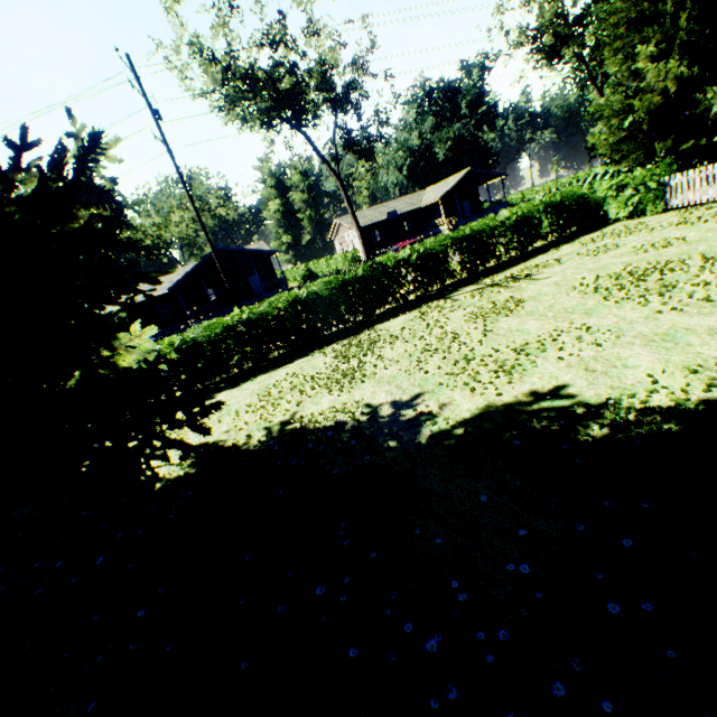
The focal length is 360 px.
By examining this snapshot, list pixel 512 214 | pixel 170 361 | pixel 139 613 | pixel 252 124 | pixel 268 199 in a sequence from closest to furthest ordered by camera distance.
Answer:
pixel 139 613
pixel 170 361
pixel 512 214
pixel 252 124
pixel 268 199

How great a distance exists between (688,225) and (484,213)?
1551 inches

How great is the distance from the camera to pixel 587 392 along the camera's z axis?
5082 mm

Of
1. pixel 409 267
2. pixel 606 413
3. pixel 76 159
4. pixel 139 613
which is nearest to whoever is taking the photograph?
pixel 76 159

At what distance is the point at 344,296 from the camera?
1347 cm

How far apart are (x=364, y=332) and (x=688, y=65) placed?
19851 mm

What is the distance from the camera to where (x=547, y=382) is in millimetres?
5676

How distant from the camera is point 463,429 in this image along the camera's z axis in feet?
16.7

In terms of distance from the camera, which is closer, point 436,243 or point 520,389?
point 520,389

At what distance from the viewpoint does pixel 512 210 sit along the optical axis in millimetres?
16516

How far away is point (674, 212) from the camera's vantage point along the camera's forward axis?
46.0ft

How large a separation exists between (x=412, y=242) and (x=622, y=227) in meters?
15.4

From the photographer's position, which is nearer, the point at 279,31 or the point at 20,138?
the point at 20,138

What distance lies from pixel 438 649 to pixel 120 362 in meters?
7.27

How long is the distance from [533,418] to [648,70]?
2284cm

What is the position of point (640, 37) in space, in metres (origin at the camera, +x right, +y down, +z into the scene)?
(13.26, -15.11, 16.88)

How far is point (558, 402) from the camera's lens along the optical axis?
5086 mm

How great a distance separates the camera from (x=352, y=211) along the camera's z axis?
32.2 meters

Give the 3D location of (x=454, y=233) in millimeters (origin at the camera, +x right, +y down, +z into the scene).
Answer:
(4162, -5428, 15578)

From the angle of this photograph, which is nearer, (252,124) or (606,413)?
(606,413)

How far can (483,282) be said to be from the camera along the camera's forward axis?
540 inches

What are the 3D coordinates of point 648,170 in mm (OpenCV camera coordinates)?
(11720, -7594, 14508)

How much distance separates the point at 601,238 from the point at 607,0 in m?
37.9
